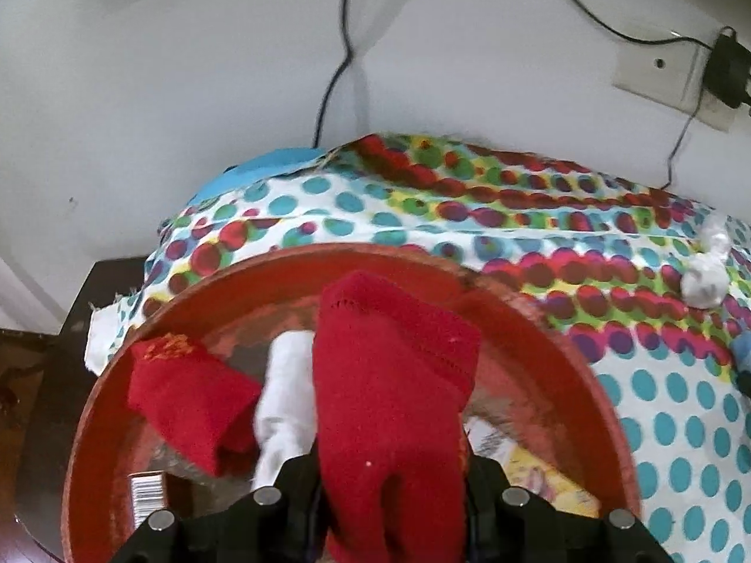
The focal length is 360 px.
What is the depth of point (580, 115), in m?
0.278
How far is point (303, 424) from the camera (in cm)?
14.5
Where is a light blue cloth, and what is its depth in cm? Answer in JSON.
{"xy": [284, 160], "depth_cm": 28.8}
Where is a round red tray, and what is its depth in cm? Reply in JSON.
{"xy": [538, 390], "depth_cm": 20.4}
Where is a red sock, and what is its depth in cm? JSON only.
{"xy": [385, 533], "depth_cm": 7.6}
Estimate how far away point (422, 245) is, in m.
0.260
